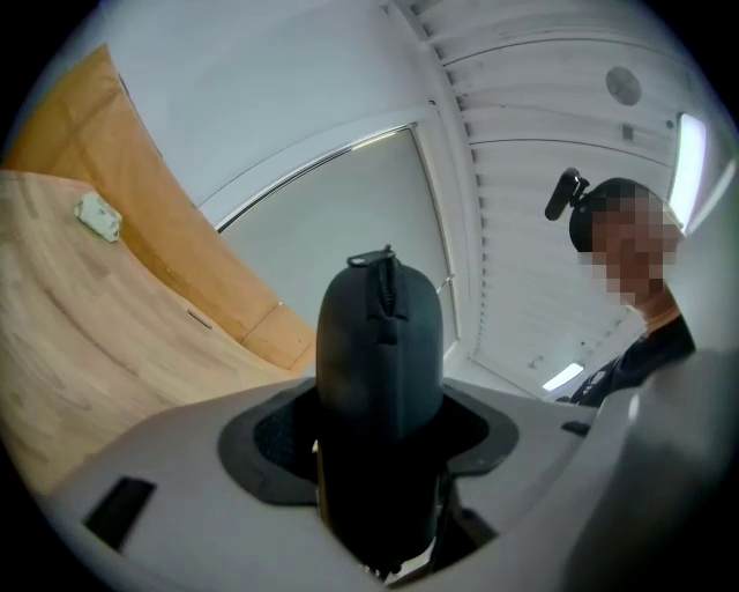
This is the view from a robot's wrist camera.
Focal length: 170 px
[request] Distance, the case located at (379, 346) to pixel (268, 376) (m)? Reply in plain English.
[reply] The 3D distance between the case located at (379, 346) and pixel (268, 376) comes to 0.786 meters.
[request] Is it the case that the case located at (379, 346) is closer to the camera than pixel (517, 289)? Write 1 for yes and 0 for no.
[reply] 1
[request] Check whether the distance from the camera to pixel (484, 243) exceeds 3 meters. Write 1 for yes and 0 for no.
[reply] 0
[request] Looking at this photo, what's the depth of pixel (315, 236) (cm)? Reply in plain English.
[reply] Seen from the camera, pixel (315, 236) lies at a depth of 96.9 centimeters.
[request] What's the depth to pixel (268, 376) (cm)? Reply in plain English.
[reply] The z-distance from the camera to pixel (268, 376) is 64.0 centimeters.
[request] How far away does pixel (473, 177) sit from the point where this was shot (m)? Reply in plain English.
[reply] The distance from the camera to pixel (473, 177) is 1.348 meters.
